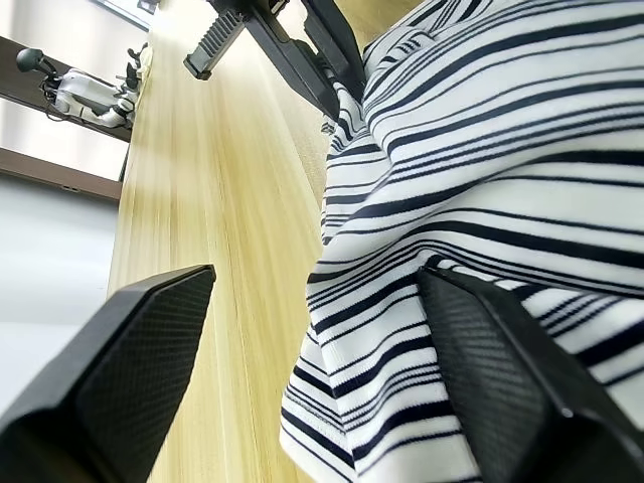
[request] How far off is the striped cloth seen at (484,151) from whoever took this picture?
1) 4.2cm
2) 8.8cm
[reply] 2
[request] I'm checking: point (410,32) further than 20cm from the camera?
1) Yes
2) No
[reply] 2
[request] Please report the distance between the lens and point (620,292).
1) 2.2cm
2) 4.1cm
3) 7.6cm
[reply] 3
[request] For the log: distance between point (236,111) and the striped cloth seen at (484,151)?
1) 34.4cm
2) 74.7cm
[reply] 1
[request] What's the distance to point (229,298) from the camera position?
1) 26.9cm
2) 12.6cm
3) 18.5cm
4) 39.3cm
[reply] 1
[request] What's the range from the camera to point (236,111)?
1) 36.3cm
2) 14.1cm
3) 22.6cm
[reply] 1
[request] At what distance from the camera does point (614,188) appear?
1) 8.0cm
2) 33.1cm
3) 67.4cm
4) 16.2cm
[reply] 1
